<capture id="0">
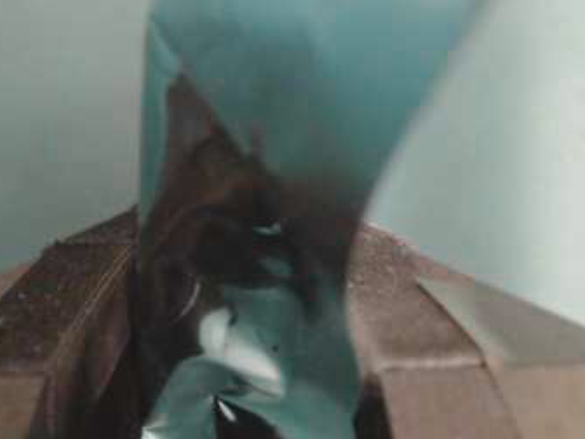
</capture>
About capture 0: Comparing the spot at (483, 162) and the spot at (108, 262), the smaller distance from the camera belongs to the spot at (108, 262).
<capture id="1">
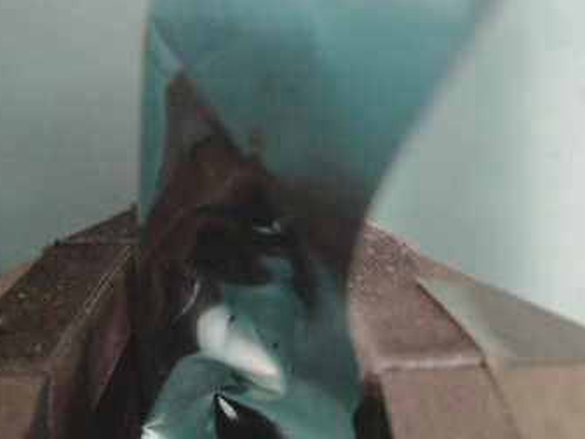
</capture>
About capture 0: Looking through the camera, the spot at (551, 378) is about 8 centimetres away.
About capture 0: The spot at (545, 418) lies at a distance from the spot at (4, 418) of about 4 centimetres.
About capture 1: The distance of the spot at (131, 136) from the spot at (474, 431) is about 8 centimetres.
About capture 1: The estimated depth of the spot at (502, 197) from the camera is 15 centimetres.
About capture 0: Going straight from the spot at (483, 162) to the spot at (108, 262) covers 6 centimetres.
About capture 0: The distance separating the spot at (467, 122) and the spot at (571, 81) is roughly 2 centimetres.
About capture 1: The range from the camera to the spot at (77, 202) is 14 centimetres.
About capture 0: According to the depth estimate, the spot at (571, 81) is 17 centimetres from the camera.
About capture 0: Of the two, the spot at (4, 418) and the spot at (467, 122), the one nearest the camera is the spot at (4, 418).
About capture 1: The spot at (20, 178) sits 14 centimetres from the camera.
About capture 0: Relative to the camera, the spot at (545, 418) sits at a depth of 8 centimetres.
